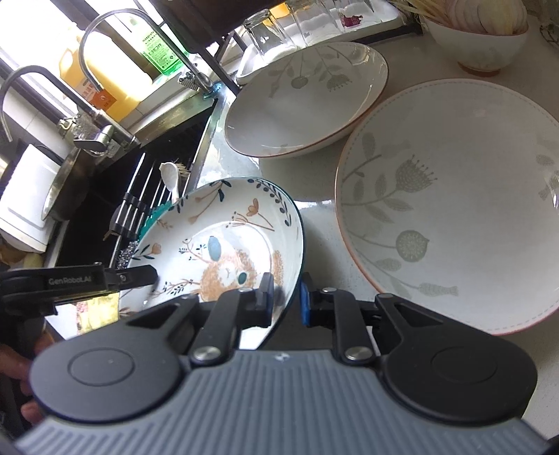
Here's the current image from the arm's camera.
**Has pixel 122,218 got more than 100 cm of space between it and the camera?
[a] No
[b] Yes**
[a] No

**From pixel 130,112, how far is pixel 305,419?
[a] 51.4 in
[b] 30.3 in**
[b] 30.3 in

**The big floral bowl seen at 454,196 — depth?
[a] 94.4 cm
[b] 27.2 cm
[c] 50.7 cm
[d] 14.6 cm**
[d] 14.6 cm

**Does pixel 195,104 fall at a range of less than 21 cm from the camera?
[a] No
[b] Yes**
[a] No

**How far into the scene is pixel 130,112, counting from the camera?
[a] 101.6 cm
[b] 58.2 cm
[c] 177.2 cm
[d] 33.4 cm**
[b] 58.2 cm

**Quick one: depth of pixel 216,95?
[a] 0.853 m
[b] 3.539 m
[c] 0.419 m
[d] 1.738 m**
[c] 0.419 m

